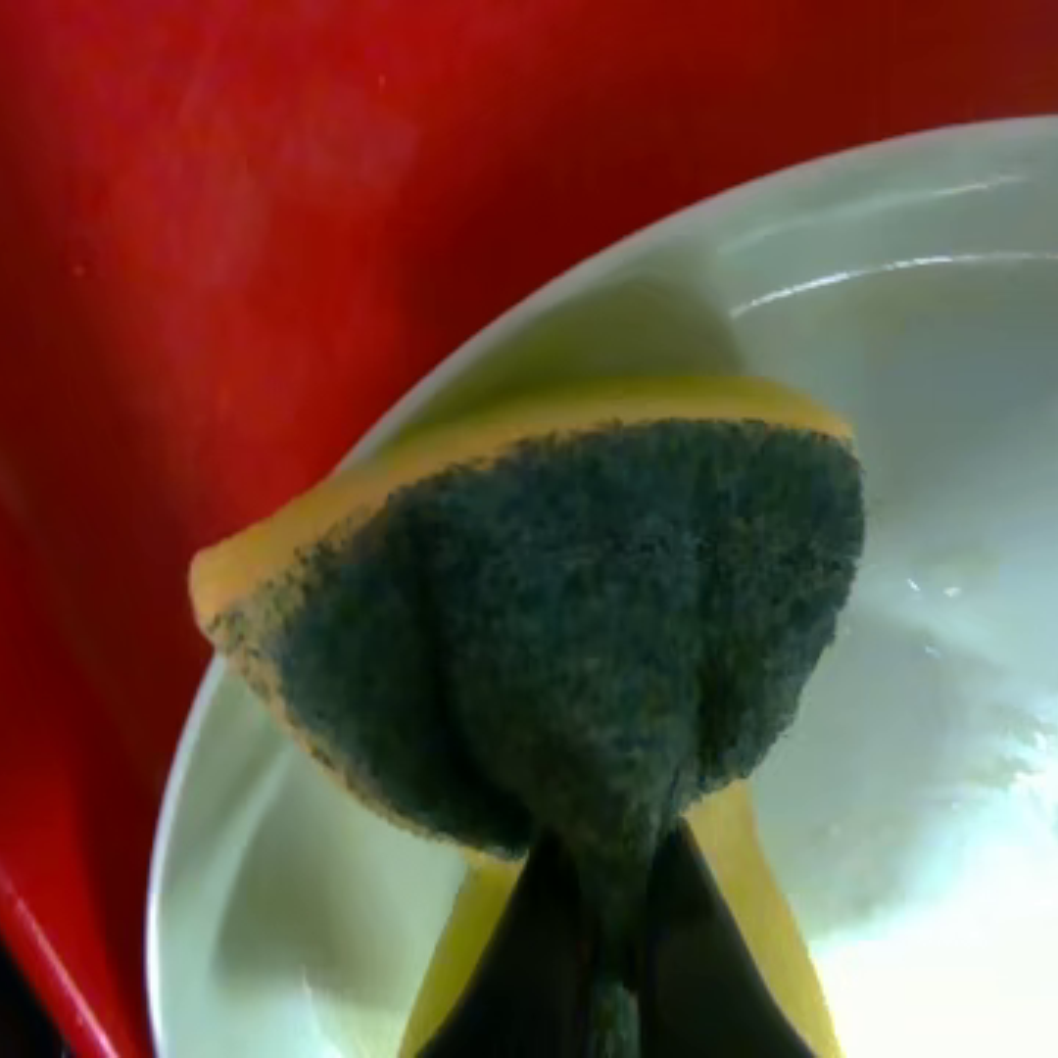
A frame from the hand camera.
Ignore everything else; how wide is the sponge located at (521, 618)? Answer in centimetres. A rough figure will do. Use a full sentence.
The sponge located at (521, 618) is approximately 5 cm in width.

